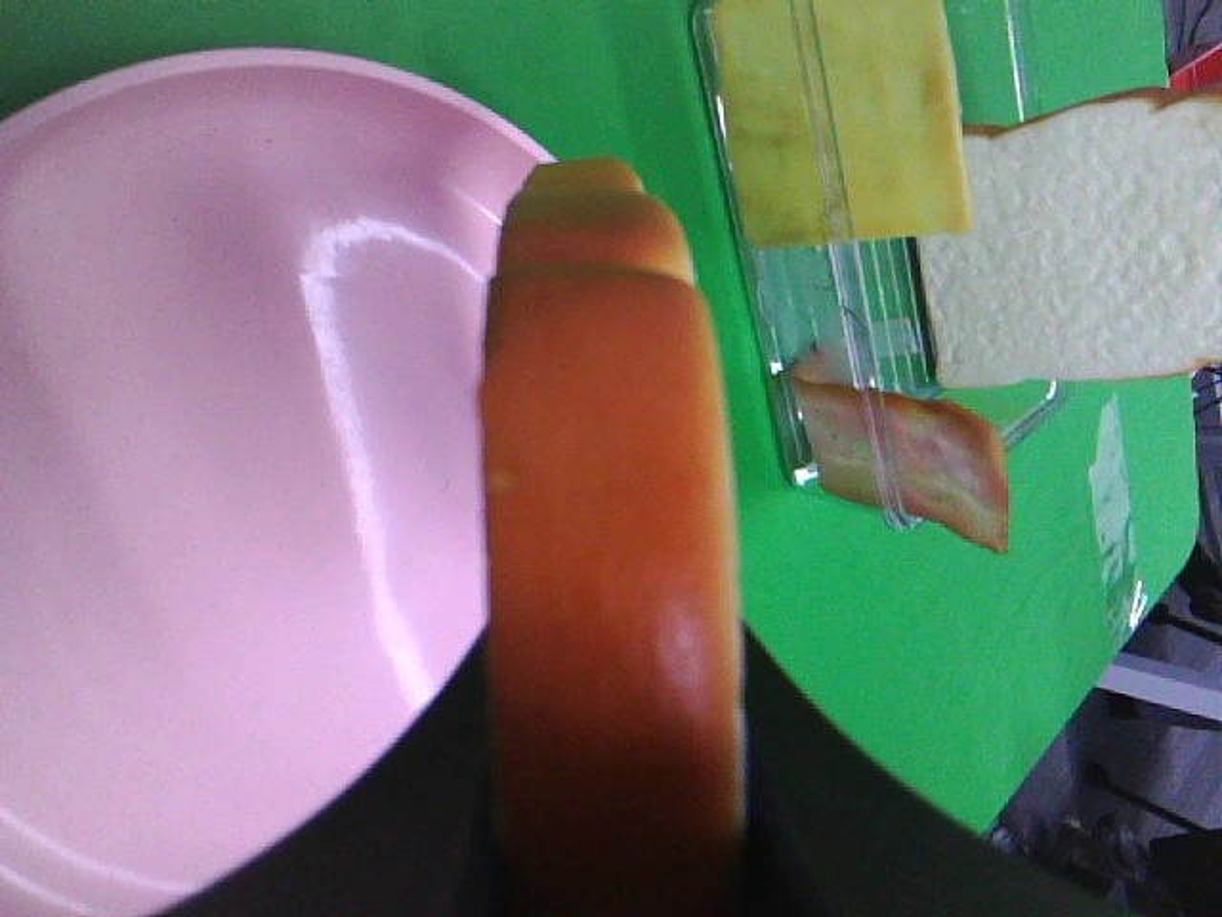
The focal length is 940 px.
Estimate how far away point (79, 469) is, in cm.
19.1
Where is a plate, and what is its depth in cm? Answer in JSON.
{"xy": [249, 237], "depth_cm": 21.5}
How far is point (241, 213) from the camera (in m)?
0.21
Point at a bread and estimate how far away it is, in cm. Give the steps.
Pixel: (613, 533)
Edge pixels: (489, 543), (736, 536)
Apparent span = √((736 − 489)² + (543 − 536)²) = 247 px
Physical span ≈ 1.8 cm
Distance = focal length × physical span ÷ apparent span = 940 × 1.8 ÷ 247 = 6.9 cm
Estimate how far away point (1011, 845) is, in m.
2.01
